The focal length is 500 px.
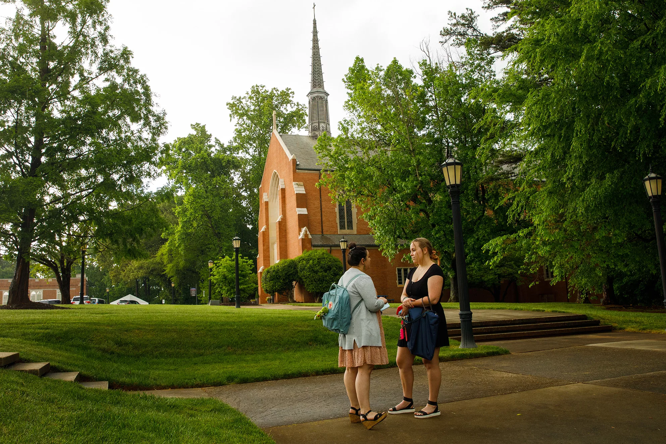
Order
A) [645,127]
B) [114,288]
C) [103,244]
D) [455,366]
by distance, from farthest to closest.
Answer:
[114,288] → [103,244] → [645,127] → [455,366]

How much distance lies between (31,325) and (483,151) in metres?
16.9

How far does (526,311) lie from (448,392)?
42.0 feet

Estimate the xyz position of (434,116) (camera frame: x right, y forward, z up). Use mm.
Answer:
(5189, 25689, 5414)

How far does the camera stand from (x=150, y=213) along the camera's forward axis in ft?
66.9

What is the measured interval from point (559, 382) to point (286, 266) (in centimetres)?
2528

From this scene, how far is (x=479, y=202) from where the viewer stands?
25515 millimetres

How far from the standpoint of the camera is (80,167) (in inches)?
692

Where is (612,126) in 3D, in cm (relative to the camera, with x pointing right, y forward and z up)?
(771, 1373, 263)

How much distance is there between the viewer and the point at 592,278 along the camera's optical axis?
683 inches

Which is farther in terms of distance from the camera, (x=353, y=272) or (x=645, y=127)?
(x=645, y=127)

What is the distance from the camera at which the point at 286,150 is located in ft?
121

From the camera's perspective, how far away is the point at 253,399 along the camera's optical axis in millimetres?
6841

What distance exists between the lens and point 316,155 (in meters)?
38.5

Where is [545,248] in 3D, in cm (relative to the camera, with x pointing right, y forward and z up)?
(705, 1662, -87)

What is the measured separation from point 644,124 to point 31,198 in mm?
17515

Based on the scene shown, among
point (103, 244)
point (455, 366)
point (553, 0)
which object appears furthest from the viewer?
point (103, 244)

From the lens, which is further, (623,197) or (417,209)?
(417,209)

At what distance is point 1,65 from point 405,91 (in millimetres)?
17502

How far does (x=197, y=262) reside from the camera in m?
47.9

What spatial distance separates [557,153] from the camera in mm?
14768

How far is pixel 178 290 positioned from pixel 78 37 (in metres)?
41.2
